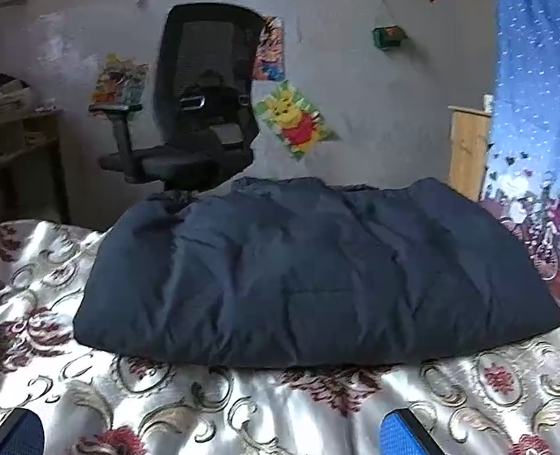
* **the point at column 113, row 281 depth value:** 34.3 cm.
* **distance between the point at column 250, row 375 and the point at column 194, row 366:** 5.7 cm.
* **farther of the point at column 313, row 30 and the point at column 191, row 21:** The point at column 313, row 30.
* **depth to the point at column 186, row 241:** 40.9 cm.
* **the point at column 62, row 387 camera depth:** 29.7 cm.
* **est. distance the point at column 113, row 281 to the point at column 313, row 30:** 207.6 cm.
